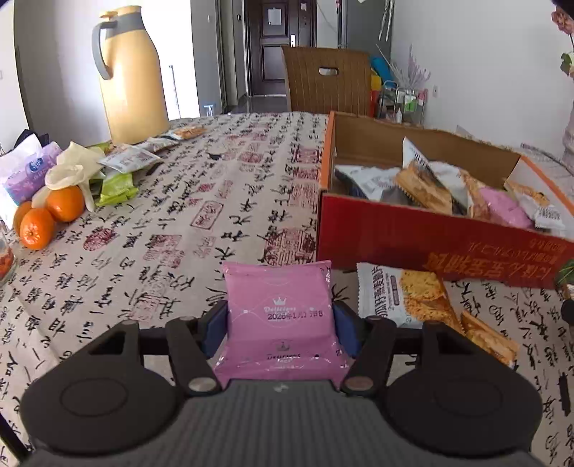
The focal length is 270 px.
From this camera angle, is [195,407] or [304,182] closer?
[195,407]

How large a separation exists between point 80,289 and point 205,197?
0.169 meters

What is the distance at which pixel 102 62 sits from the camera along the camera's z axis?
1.057 ft

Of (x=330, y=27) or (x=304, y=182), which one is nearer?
(x=304, y=182)

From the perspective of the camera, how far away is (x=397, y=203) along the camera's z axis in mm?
181

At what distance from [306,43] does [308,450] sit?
471.2 centimetres

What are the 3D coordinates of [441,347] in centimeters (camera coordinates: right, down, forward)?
(5.8, 3.9, 7.9)

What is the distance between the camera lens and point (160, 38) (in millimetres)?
1811

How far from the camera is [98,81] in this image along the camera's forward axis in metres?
2.040

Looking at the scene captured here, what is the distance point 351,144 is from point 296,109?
748 millimetres

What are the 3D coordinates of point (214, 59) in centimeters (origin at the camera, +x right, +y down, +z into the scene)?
(-78.8, -211.0, 255.3)

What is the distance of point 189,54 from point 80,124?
5.537 ft

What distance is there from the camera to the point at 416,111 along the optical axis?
166.5 cm

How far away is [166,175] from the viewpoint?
0.343m

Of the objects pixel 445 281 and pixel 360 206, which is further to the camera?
pixel 445 281

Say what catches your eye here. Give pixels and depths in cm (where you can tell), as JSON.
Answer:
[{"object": "wooden chair", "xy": [327, 79], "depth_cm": 94.2}, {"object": "red cardboard box", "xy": [413, 234], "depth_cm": 16.9}, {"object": "pink snack packet", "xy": [280, 302], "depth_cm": 13.0}, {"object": "cracker packet", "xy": [402, 295], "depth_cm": 16.1}, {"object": "tissue pack", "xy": [25, 172]}, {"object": "yellow thermos", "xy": [129, 75], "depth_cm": 38.0}]

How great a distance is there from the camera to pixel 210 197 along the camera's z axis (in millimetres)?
292

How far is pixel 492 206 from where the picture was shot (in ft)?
0.646
